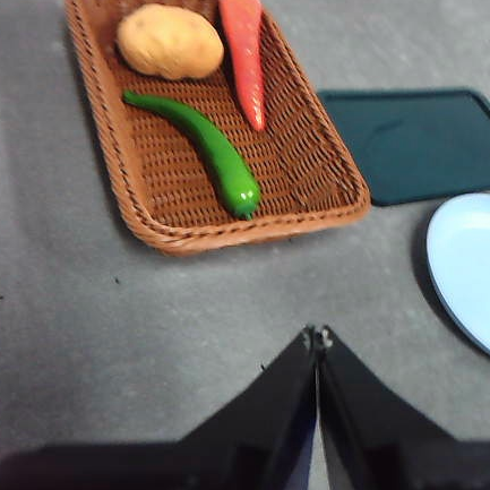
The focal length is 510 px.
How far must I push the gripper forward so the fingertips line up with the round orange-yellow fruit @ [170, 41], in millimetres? Roughly 367 millimetres
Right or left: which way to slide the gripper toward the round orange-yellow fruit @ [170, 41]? Left
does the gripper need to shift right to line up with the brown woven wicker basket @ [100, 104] No
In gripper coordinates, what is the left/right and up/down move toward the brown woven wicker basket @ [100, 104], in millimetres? Left 159 millimetres, up 32 millimetres
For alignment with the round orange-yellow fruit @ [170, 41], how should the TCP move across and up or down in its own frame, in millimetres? Left 128 millimetres, up 76 millimetres
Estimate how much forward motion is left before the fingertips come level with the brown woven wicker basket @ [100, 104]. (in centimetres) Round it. Roughly 28 centimetres
